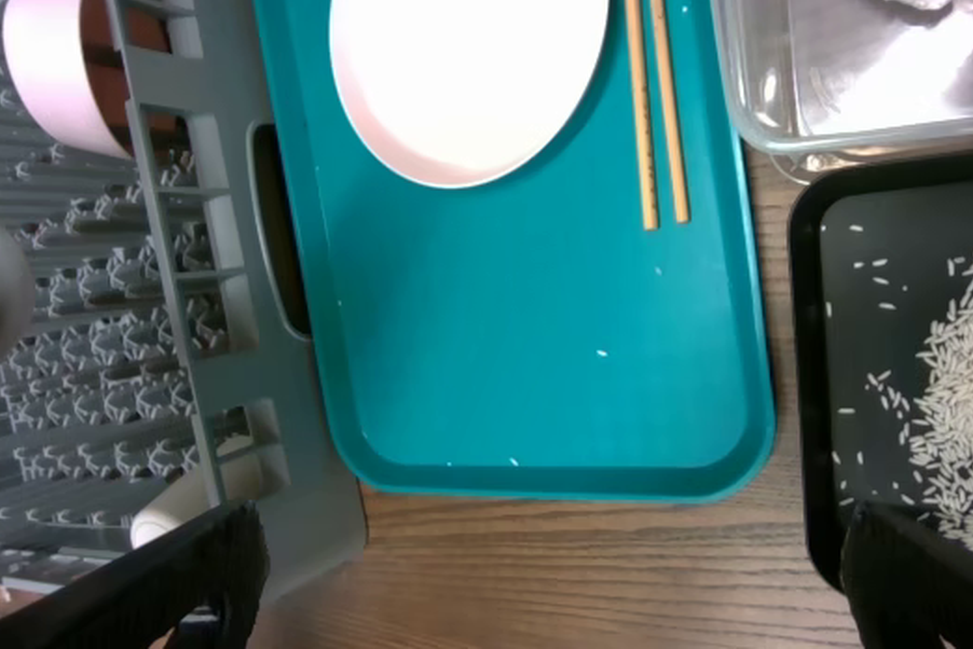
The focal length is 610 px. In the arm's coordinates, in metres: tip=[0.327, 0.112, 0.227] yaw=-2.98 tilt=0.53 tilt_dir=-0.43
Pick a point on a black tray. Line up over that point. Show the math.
Black tray: at (923, 226)
Going straight down, the gripper lands at: (752, 326)
Error right in the image ≈ 0.068 m
Error up in the image ≈ 0.049 m
Image right, in the arm's axes = (cos(yaw), sin(yaw)) = (cos(-2.98), sin(-2.98)) = (-0.987, -0.161)
Image up, in the arm's axes = (-sin(yaw), cos(yaw)) = (0.161, -0.987)
Move = error right · image right + error up · image up = 0.068 · (-0.987, -0.161) + 0.049 · (0.161, -0.987) = (-0.059, -0.059) m
Target = tip + move = (0.327, 0.112) + (-0.059, -0.059) = (0.268, 0.053) m
Distance to move = √((-0.059)² + (-0.059)²) = 0.083 m
Lined up to begin with (within 0.02 m)? 0.083 ≥ 0.02, so no
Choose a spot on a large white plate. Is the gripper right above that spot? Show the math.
Large white plate: at (465, 53)
Going straight down, the gripper lands at: (752, 326)
Error right in the image ≈ -0.172 m
Error up in the image ≈ 0.147 m
Image right, in the arm's axes = (cos(yaw), sin(yaw)) = (cos(-2.98), sin(-2.98)) = (-0.987, -0.161)
Image up, in the arm's axes = (-sin(yaw), cos(yaw)) = (0.161, -0.987)
Move = error right · image right + error up · image up = -0.172 · (-0.987, -0.161) + 0.147 · (0.161, -0.987) = (0.193, -0.117) m
Target = tip + move = (0.327, 0.112) + (0.193, -0.117) = (0.520, -0.005) m
Distance to move = √(0.193² + (-0.117)²) = 0.226 m
Lined up (within 0.02 m)? 0.226 ≥ 0.02, so no
